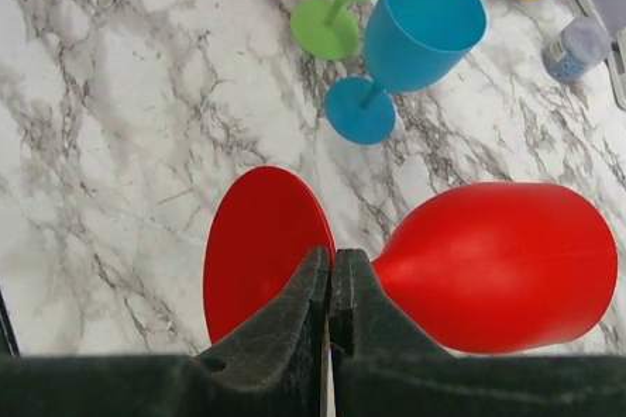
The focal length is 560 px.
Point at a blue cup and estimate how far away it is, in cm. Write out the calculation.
Pixel: (429, 17)
Edge pixels: (368, 24), (430, 84)
Size in the image = sqrt((430 - 368)**2 + (84 - 24)**2) = 86 px
Physical size ~ 6.7 cm
Depth = focal length * physical size / size in the image = 560 * 6.7 / 86 = 43.6 cm
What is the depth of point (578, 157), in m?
0.643
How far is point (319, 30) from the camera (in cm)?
56.4
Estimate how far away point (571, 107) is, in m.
0.666
